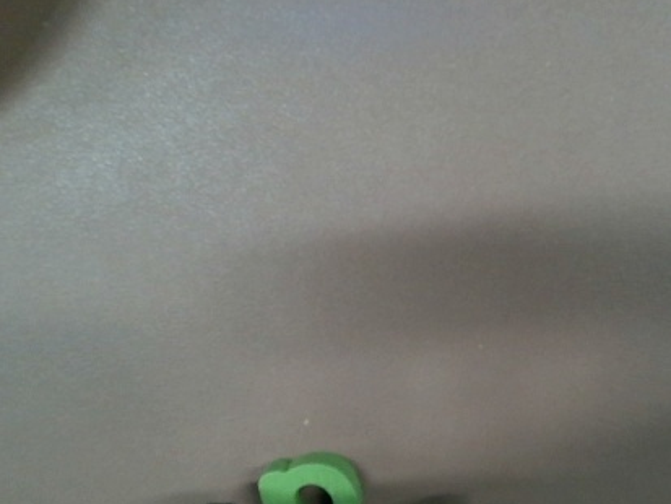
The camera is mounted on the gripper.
Query: Depth of the spot at [473, 394] from the viewer?
Result: Approximately 15.8cm
Query: How far back from the lens is the spot at [85, 374]?
Result: Approximately 17.0cm
Query: does the spot at [21, 0] exceed 23cm in distance from the camera
Result: No
Query: How far away does the spot at [562, 145] sit from the point where this was shot?
Result: Approximately 15.1cm
Query: how far away is the spot at [406, 272] from the camera in this shot
Result: Approximately 15.8cm
Query: What depth does the camera see the spot at [247, 433] at?
Result: Approximately 16.6cm
